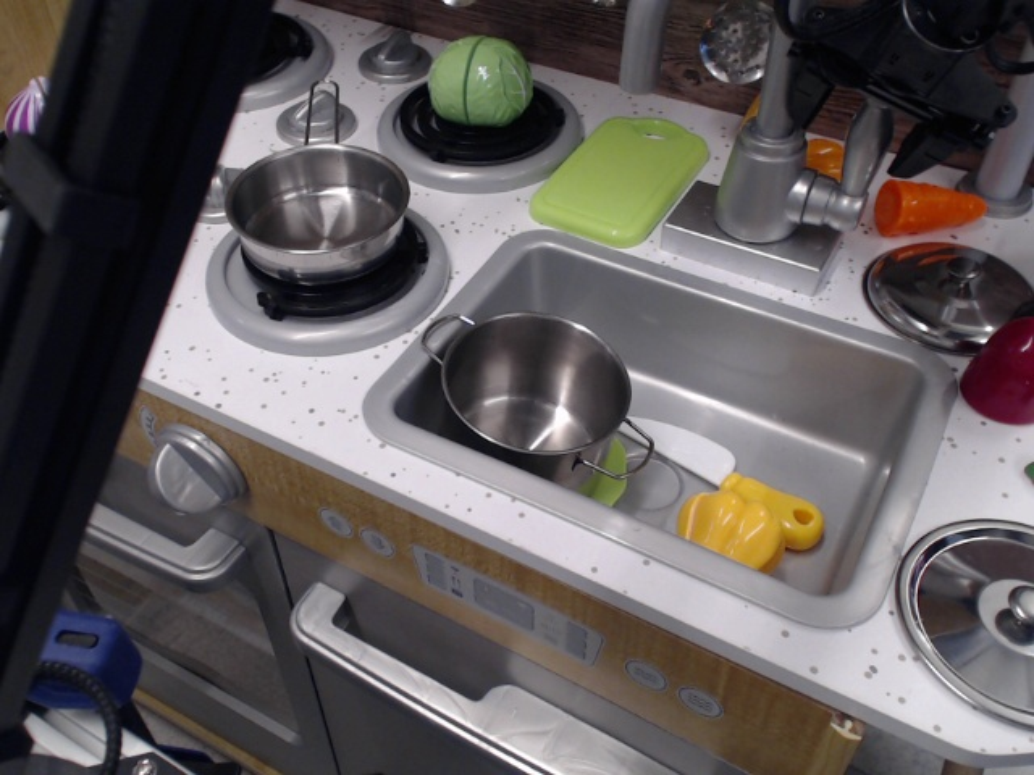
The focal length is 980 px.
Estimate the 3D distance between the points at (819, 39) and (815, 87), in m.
0.023
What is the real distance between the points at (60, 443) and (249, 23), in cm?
7.5
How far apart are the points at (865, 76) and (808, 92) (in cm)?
2.7
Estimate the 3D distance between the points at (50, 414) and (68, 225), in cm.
3.3
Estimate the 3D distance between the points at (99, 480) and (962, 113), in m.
0.414
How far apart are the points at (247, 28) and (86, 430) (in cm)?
7.2
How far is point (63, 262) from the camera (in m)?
0.147
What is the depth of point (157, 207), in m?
0.153
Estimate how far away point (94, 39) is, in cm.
14.2
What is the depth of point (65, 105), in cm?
14.6
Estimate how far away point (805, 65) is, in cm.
45.6
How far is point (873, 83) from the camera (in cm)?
45.7
